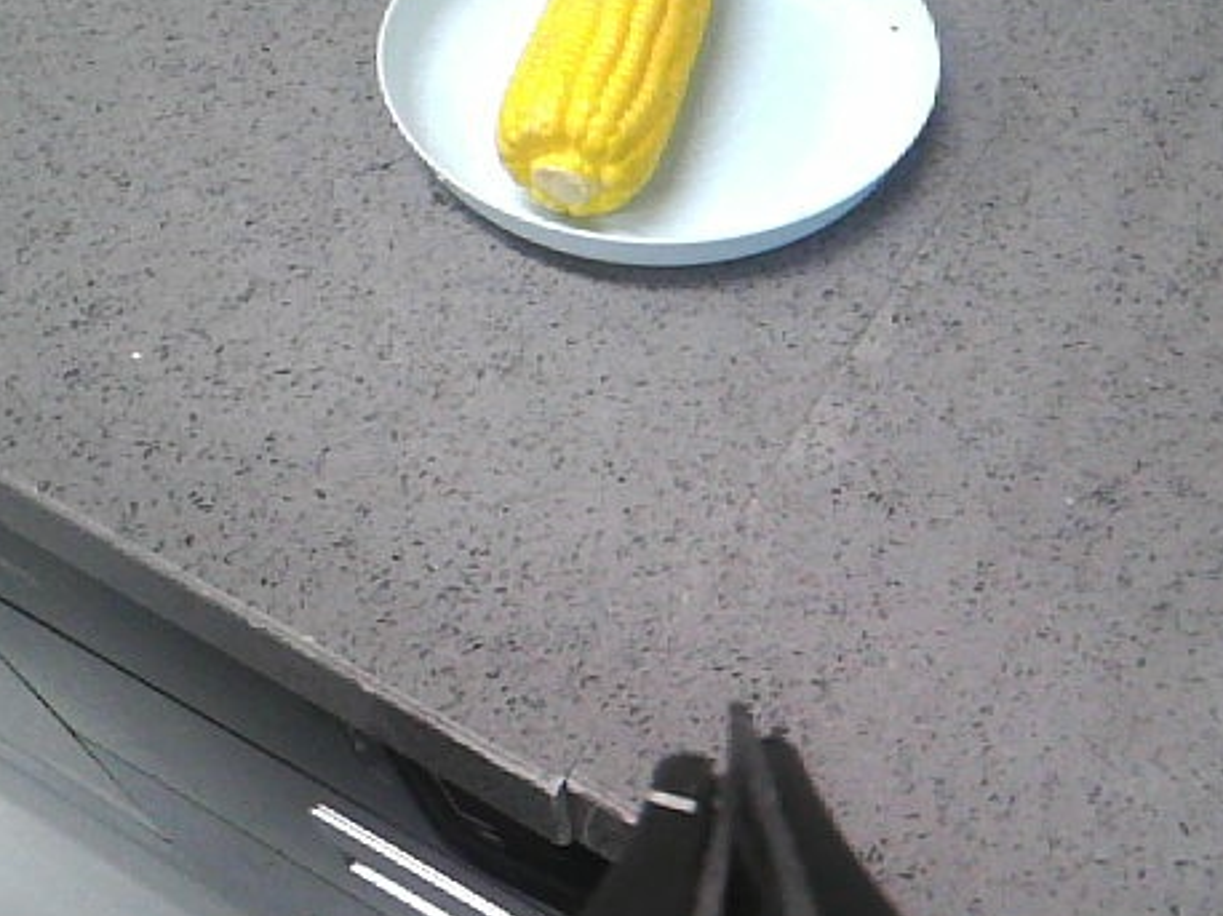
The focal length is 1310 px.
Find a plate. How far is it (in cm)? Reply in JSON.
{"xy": [813, 108], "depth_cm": 44.9}
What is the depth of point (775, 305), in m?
0.40
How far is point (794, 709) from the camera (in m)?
0.33
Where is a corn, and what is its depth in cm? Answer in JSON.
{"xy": [615, 49], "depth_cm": 39.3}
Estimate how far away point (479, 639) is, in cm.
33.5
